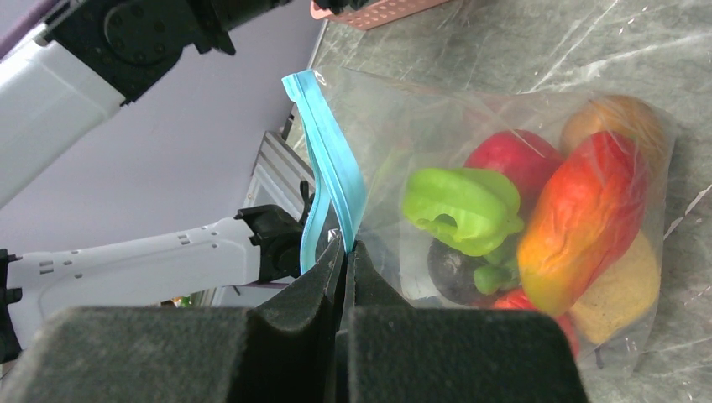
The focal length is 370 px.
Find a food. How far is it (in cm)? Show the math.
Pixel: (587, 216)
Edges: (524, 289), (639, 155)
Span in the image = sqrt((639 - 524)^2 + (289 - 155)^2) = 177 px
Actual span ≈ 10.1 cm
Distance from the camera = focal length * actual span / span in the image = 370 * 10.1 / 177 = 21.1 cm
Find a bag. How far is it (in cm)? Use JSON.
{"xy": [495, 191], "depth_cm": 21.9}
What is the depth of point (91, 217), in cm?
58.9
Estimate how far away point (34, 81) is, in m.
0.214
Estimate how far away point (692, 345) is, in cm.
24.9
